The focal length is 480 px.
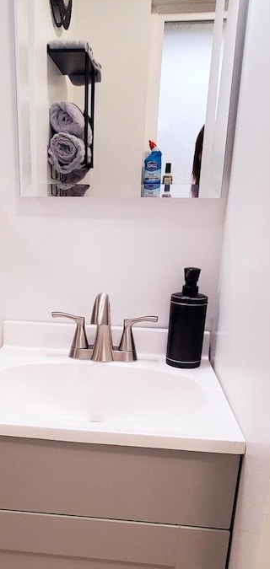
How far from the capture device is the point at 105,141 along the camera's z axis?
1121 millimetres

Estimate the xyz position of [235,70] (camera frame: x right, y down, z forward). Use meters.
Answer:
(0.19, -0.40, 1.04)

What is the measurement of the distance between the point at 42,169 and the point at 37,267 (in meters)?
0.22

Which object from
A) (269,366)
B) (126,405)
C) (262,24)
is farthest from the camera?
(126,405)

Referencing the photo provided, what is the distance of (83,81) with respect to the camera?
3.67 feet

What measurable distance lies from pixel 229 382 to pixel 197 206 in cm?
42

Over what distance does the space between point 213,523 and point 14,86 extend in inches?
37.5

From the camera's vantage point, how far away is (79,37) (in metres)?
1.11

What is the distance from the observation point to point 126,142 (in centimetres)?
112

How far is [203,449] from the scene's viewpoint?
2.30ft

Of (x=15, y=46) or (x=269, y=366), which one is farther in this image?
(x=15, y=46)

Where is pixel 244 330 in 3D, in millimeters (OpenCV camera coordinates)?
(176, 80, 801)

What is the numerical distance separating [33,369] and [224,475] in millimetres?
486

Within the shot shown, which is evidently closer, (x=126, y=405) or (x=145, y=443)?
(x=145, y=443)

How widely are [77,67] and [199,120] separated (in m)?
0.29

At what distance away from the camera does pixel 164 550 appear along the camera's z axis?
74 cm

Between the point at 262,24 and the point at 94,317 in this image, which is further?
the point at 94,317

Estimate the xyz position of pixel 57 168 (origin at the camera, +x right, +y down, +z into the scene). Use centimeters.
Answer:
(-18, -25, 112)

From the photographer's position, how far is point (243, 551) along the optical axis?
0.66 meters

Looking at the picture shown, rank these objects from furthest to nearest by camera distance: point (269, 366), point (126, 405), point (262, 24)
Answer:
point (126, 405), point (262, 24), point (269, 366)

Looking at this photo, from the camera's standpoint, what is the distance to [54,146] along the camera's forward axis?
3.69 feet

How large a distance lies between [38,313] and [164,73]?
23.0 inches

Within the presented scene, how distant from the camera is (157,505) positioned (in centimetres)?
73
